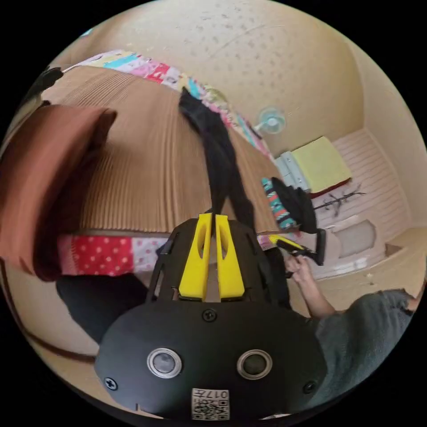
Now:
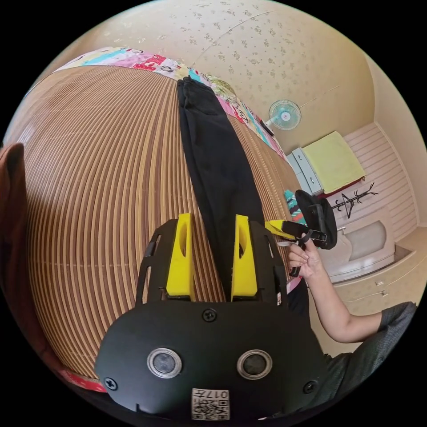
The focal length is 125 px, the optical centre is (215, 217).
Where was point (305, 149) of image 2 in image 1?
[294, 153]
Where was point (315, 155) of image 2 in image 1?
[303, 158]
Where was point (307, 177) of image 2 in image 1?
[294, 177]
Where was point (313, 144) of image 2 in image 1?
[301, 148]
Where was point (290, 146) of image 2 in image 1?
[279, 150]
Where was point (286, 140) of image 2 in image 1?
[273, 143]
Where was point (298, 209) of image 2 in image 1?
[273, 193]
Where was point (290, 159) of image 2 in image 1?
[279, 162]
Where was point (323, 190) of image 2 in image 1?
[310, 190]
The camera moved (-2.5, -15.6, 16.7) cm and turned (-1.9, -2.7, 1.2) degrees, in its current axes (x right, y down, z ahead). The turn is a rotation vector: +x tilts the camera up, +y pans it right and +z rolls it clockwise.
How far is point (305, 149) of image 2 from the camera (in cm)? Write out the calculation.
In image 1: (294, 153)
Lens distortion: too large to triangulate
Depth by eye ≈ 191.2 cm
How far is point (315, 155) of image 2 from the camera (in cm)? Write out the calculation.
In image 1: (303, 158)
Lens distortion: too large to triangulate
Depth by eye ≈ 178.9 cm
